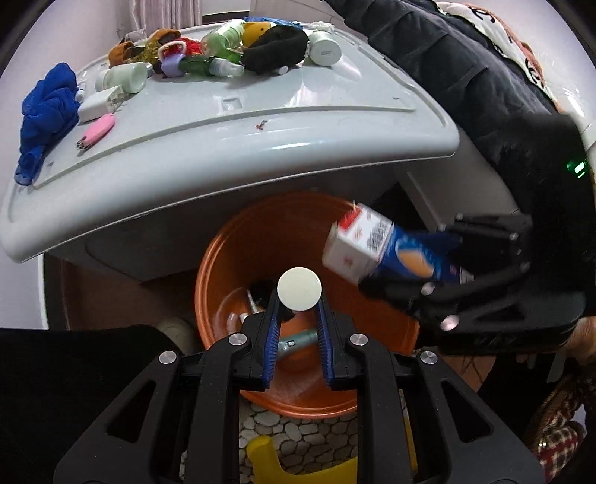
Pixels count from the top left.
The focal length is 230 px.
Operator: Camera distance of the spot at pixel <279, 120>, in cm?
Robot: 19.0
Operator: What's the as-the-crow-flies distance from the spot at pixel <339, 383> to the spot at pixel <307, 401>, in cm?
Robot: 17.5
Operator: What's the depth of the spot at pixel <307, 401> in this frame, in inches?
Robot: 7.7
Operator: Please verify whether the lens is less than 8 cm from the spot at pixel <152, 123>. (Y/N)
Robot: N
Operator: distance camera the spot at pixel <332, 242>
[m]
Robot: 0.145
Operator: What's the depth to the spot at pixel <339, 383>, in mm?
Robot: 65
